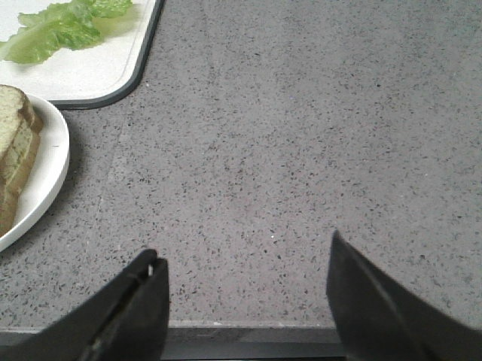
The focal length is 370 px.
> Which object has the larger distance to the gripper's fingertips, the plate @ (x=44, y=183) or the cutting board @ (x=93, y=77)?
The cutting board.
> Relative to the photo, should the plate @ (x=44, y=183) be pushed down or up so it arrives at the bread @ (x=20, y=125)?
Up.
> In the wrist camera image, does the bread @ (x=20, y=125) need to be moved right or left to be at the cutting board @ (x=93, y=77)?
Right.
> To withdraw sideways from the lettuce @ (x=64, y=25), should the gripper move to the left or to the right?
Right.
